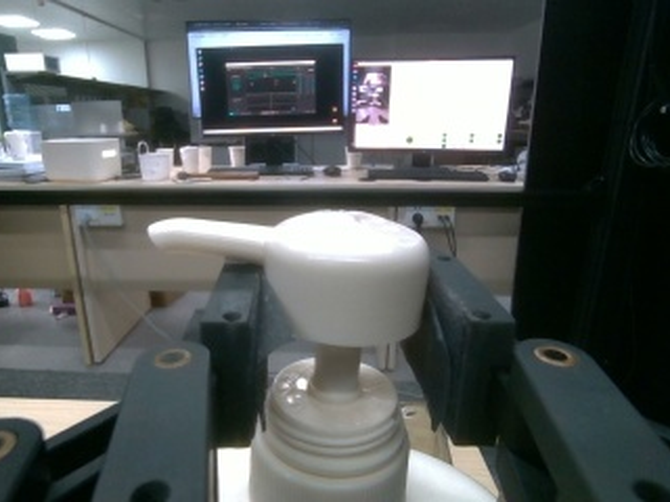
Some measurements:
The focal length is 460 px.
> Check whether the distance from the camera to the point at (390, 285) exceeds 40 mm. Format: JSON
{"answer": true}
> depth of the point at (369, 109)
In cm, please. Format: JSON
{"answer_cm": 179.2}
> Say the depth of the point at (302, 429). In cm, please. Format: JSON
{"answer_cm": 9.1}
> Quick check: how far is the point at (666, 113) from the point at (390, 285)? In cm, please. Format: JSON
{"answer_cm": 116.1}
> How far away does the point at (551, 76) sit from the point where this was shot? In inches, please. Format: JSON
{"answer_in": 44.1}
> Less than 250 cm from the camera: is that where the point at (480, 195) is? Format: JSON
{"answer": true}
